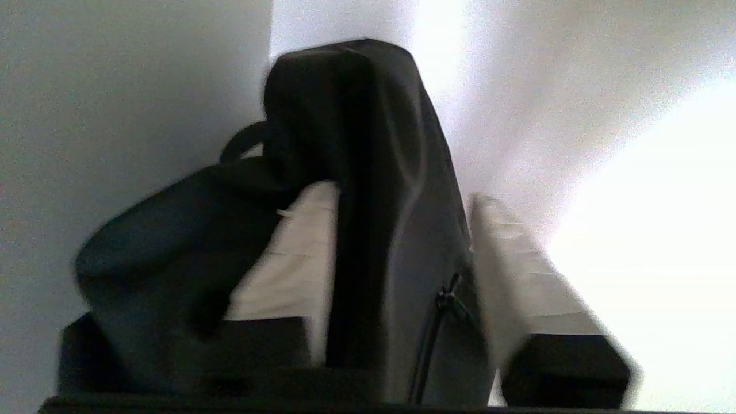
How far is the spot at pixel (686, 345) from me, looking through this camera? Report lengths in cm. Roughly is fine. Answer: ~41 cm
How much distance separates the camera from the spot at pixel (689, 348)? Report lengths in cm. Roughly is fine. Answer: ~42 cm
Which one's further back, the spot at pixel (520, 69) or the spot at pixel (660, 341)? Answer: the spot at pixel (660, 341)
Along the viewing direction, how far away is the spot at pixel (692, 376)? Report lengths in cm. Roughly is fine. Answer: ~42 cm
What depth would a depth sensor at the camera report for the spot at pixel (694, 385)? Report lengths in cm. Roughly is fine. Answer: ~42 cm
